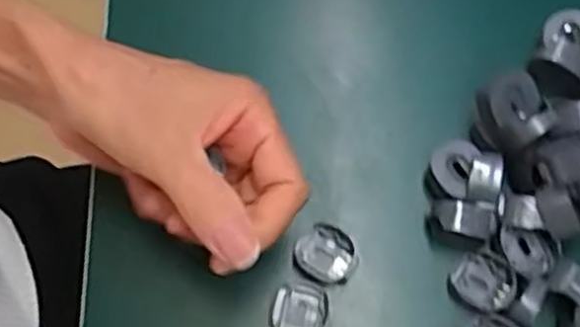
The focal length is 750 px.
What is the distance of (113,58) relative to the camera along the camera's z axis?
0.978 feet

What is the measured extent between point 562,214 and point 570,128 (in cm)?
4.1

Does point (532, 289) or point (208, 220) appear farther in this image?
point (532, 289)

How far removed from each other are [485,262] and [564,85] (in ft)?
0.311

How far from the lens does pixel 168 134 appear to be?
11.28 inches

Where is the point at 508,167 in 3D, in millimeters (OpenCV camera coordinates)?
(102, 2, 353)

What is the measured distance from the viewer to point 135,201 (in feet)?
1.034

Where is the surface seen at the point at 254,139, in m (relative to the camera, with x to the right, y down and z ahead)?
(-0.014, -0.010, 0.304)

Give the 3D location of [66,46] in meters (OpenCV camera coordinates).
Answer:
(-0.090, -0.047, 0.303)

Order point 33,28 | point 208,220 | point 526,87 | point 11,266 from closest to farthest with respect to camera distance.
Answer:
point 208,220
point 33,28
point 526,87
point 11,266

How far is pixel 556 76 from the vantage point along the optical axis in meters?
0.363

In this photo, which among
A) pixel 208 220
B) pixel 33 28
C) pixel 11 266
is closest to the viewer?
pixel 208 220

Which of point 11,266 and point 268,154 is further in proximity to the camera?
point 11,266

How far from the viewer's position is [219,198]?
28.1cm

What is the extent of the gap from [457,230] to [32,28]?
0.202 m

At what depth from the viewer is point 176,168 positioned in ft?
0.931

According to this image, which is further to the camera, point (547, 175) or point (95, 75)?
point (547, 175)

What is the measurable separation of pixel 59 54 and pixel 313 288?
0.500 ft

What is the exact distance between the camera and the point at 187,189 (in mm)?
281

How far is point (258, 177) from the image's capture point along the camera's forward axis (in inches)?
11.94

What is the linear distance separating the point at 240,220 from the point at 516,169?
144 mm

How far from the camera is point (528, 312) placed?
0.323 metres
